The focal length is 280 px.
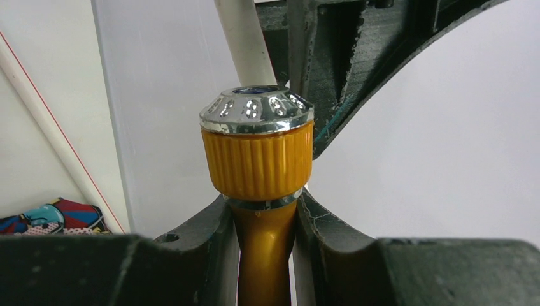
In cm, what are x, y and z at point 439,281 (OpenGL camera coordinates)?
(2.0, -1.5, -3.1)

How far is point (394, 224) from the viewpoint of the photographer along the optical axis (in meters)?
0.49

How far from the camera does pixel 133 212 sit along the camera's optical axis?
1.929 feet

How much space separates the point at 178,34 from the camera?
23.82 inches

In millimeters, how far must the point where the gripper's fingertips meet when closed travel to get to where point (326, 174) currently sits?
393

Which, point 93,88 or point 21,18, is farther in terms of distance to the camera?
point 93,88

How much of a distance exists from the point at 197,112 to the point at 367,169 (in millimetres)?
362

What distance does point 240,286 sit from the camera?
10.3 cm

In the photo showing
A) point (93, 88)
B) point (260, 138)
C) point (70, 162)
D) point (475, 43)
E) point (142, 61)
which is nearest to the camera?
point (260, 138)

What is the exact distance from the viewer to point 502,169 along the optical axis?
46.9 cm

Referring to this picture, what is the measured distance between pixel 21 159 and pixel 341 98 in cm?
46.6

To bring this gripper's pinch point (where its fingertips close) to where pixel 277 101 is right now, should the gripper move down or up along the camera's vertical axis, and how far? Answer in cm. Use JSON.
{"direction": "up", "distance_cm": 3.3}

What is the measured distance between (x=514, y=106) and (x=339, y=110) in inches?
20.50

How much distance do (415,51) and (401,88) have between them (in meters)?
0.43

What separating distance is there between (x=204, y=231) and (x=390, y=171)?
48.8cm

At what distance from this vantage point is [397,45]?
12.7 cm

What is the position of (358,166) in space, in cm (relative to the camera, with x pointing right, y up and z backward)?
(16.8, -2.4, -51.5)

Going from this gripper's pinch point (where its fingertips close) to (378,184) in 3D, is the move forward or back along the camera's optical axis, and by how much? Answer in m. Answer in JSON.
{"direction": "forward", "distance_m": 0.356}

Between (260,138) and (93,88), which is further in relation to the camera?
(93,88)

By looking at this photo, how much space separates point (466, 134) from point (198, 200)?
52.1 centimetres

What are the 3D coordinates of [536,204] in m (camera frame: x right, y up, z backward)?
(0.446, -0.084, -0.455)

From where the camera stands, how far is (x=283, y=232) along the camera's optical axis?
0.328ft

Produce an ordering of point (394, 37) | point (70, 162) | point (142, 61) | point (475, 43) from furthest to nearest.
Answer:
point (142, 61) > point (475, 43) > point (70, 162) > point (394, 37)

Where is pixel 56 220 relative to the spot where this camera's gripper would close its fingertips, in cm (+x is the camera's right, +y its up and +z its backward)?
(-29.3, -7.5, -22.8)

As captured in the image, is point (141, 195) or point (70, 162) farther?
point (141, 195)

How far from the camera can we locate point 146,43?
619mm

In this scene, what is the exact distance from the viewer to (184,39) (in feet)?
1.97
